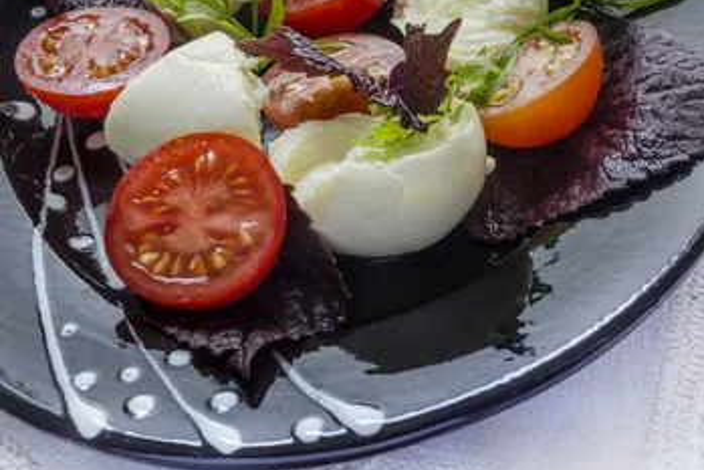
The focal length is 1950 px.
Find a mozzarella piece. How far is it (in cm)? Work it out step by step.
Position in the image: (380, 184)
Edge pixels: (283, 180), (485, 178)
Span in pixels = √((485 - 283)² + (180 - 178)²) = 202 px
Real span ≈ 4.7 cm
Distance from the camera = focal length × real span / span in pixels = 1950 × 4.7 / 202 = 45.4 cm
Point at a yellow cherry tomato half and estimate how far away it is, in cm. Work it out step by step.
Position in the image: (547, 89)
Edge pixels: (497, 142), (598, 37)
Span in pixels = √((598 - 497)² + (142 - 37)²) = 146 px
Real span ≈ 3.5 cm
Distance from the camera = focal length × real span / span in pixels = 1950 × 3.5 / 146 = 46.7 cm
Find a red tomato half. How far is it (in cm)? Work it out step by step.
Position in the image: (196, 220)
Edge pixels: (122, 279), (271, 166)
Span in pixels = √((271 - 122)² + (279 - 166)²) = 187 px
Real span ≈ 4.3 cm
Distance from the camera = focal length × real span / span in pixels = 1950 × 4.3 / 187 = 44.8 cm
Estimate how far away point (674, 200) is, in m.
0.449
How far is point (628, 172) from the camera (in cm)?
45.7
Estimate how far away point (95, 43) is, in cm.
50.4
